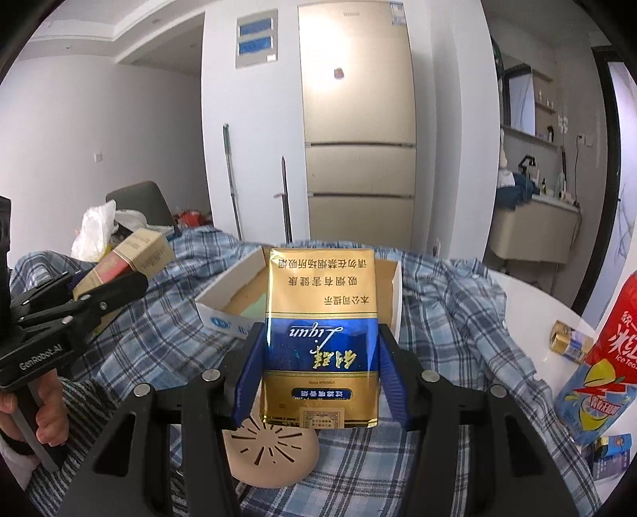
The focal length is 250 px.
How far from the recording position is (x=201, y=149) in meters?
3.101

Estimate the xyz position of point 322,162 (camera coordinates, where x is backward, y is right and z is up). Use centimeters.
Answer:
(-108.4, 2.2, 48.6)

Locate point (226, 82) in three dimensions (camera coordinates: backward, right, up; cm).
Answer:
(-135.2, -67.7, 136.5)

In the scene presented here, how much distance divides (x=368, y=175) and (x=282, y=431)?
1.100 metres

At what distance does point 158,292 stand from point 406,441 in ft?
1.348

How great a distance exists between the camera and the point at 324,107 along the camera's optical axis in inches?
37.67

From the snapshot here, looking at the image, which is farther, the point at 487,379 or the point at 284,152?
the point at 284,152

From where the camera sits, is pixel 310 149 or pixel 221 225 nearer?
pixel 310 149

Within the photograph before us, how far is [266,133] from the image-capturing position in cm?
150.9

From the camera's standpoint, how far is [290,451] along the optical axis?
0.140m

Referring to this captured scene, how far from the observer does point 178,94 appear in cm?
237.7

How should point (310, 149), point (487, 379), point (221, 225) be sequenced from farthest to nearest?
point (221, 225) > point (310, 149) > point (487, 379)

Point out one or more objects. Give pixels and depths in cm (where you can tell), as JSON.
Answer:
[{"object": "white table", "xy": [529, 318]}, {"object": "open cardboard box", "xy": [238, 286], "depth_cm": 37.0}, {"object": "blue-and-gold cigarette pack", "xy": [320, 338], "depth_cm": 10.5}]

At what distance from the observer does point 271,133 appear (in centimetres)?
150.5

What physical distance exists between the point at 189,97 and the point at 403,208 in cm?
348.6

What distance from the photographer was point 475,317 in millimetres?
240

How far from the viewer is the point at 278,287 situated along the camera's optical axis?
113 mm

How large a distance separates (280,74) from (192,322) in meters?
1.709
